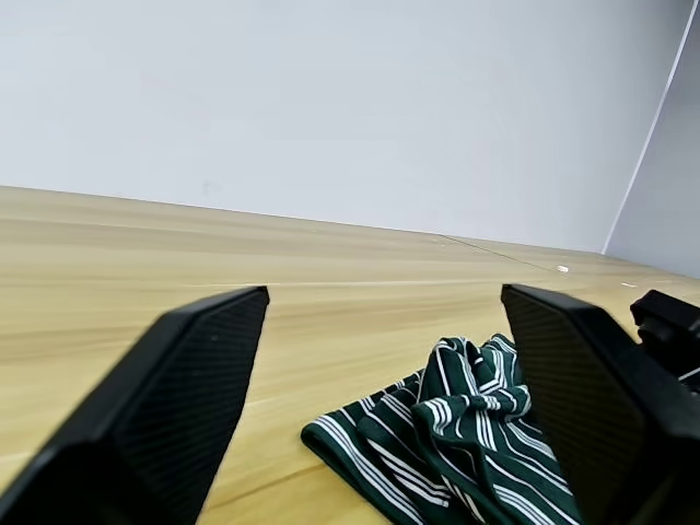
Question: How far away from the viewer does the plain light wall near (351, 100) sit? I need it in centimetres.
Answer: 67.2 centimetres

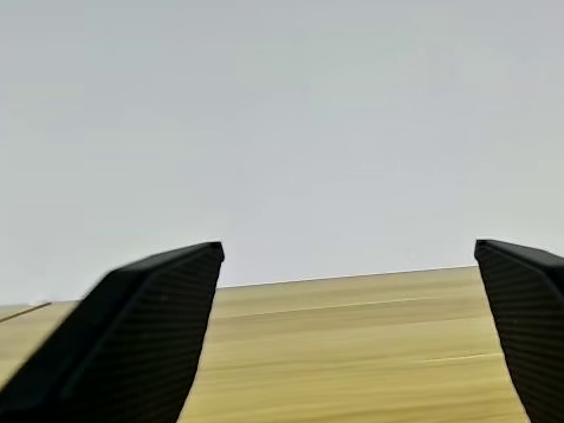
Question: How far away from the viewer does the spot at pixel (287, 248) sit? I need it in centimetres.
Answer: 64.4 centimetres

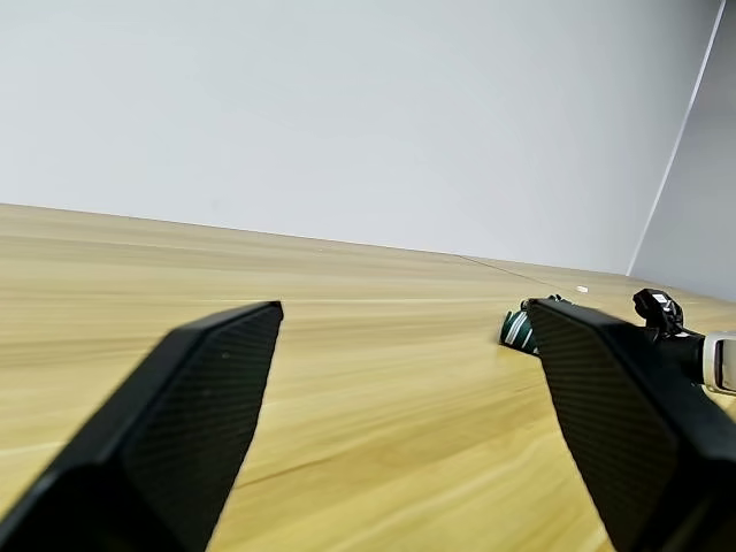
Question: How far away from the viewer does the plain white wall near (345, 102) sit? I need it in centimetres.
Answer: 67.3 centimetres

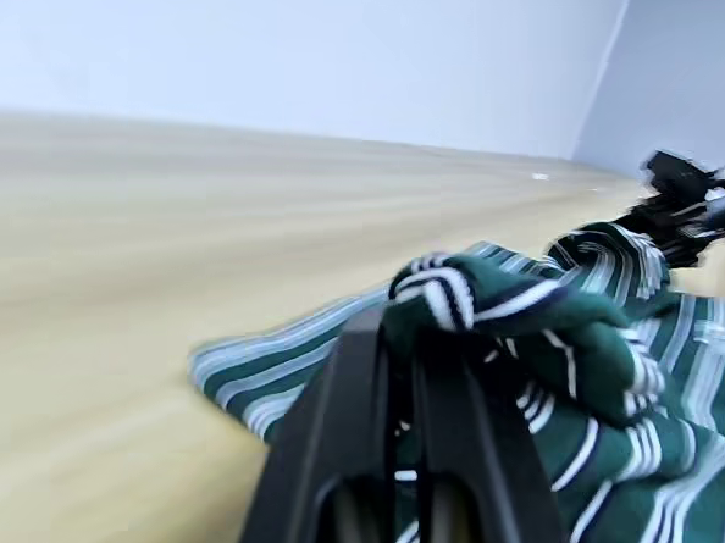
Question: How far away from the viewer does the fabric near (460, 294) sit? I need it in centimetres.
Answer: 6.7 centimetres

